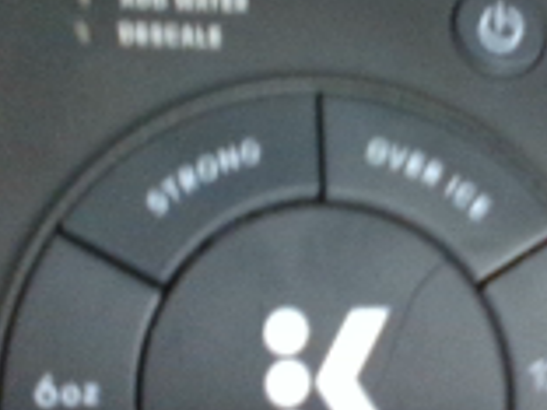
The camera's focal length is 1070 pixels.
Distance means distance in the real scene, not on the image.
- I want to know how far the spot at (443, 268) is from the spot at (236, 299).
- 2.3 cm
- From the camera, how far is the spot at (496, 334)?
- 11.8 cm
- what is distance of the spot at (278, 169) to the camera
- 12.0 cm
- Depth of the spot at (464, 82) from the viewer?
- 12.7 cm
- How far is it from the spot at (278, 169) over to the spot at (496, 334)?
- 3.0 cm
